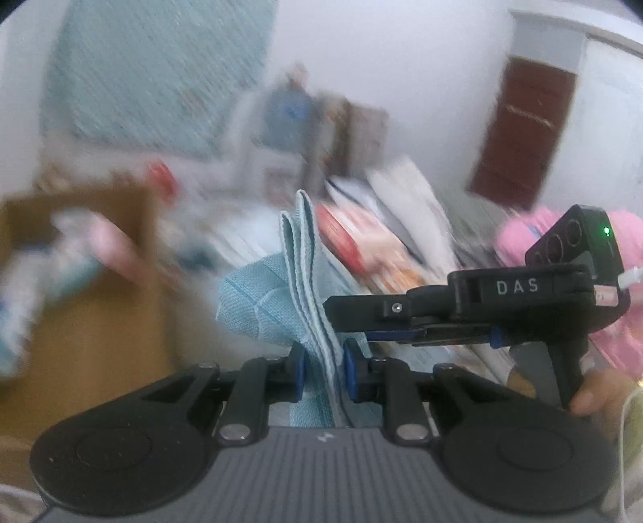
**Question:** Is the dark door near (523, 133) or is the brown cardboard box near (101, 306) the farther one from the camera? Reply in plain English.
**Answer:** The dark door, it's more distant.

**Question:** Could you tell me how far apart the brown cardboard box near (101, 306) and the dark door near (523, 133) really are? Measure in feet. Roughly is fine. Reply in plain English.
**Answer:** Somewhere around 10ft.

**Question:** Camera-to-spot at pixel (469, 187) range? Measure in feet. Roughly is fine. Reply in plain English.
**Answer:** Somewhere near 9ft.

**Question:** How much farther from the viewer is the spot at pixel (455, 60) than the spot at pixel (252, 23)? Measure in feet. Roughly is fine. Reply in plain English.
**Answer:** The gap is 2ft.

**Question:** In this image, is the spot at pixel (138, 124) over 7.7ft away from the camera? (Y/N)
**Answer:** N

